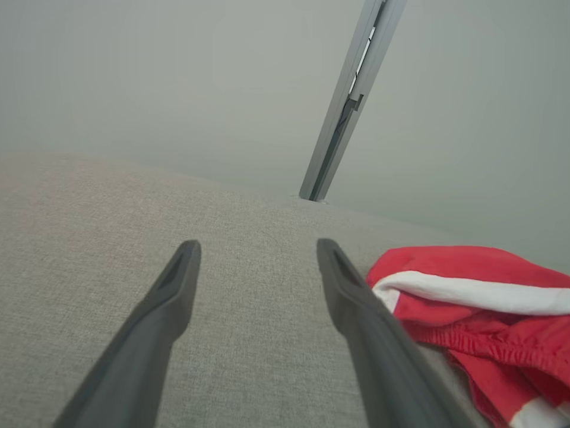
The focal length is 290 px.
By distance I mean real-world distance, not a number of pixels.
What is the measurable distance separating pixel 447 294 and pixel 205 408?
18.6cm

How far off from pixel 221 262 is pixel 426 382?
221mm

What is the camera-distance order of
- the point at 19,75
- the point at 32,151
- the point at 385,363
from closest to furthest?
1. the point at 385,363
2. the point at 32,151
3. the point at 19,75

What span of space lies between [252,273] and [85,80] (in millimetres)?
603

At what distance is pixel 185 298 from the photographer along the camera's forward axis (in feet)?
0.273

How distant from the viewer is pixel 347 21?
564mm

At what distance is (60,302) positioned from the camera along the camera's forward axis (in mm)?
189

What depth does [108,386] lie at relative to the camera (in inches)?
2.17

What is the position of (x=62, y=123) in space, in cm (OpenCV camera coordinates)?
(-50.1, -20.4, 61.9)

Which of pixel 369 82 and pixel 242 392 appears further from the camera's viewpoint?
pixel 369 82

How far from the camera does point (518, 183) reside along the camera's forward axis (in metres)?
0.762

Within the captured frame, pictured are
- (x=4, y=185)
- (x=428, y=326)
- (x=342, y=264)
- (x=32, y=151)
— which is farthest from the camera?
(x=32, y=151)

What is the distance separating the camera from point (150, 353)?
2.57 inches

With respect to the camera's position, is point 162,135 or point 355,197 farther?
point 355,197

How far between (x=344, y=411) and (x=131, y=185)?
0.312m

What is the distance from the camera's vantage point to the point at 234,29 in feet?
1.822

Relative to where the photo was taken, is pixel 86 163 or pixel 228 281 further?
pixel 86 163

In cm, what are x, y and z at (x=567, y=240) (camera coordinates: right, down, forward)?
(78.9, 7.4, 85.5)

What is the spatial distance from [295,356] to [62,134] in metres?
0.726

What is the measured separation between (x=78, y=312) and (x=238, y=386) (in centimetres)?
11.7

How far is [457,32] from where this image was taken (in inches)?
23.24

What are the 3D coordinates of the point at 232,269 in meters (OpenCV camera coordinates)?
(-0.047, 0.049, 0.261)

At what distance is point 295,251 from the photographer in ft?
1.018
